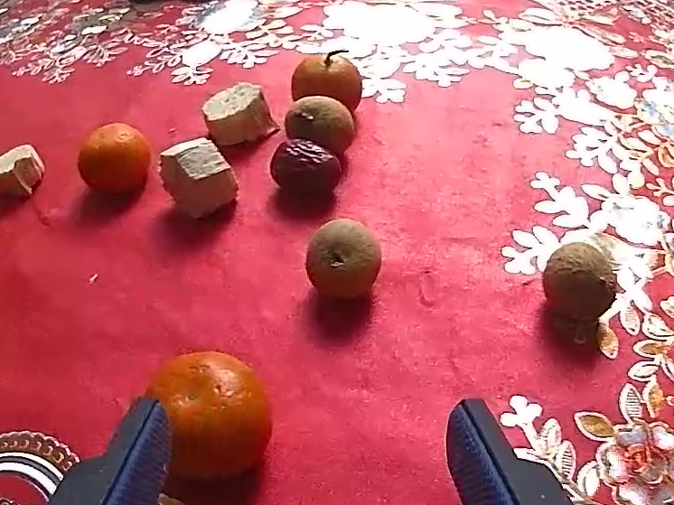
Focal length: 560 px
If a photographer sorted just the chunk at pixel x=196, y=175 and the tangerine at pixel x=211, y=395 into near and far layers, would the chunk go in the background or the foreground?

The background.

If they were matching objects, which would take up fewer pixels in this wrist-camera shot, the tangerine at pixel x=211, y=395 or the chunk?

The chunk.

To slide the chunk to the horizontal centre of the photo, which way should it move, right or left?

Right.

